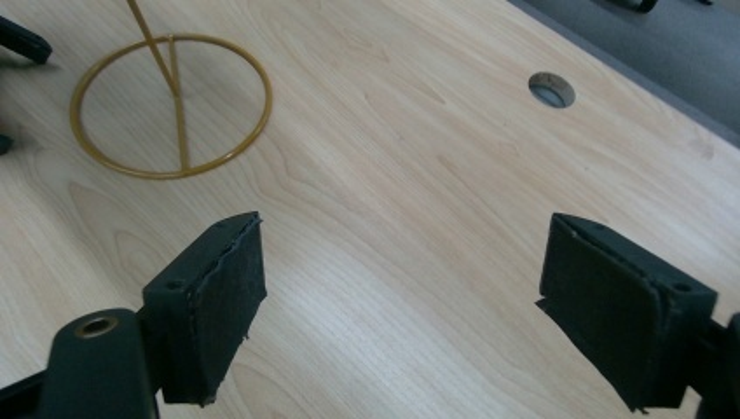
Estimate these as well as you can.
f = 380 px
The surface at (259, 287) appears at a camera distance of 9.4 centimeters.
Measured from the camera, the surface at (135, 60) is 33.7 centimeters away.
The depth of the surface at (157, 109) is 31.5 centimeters.
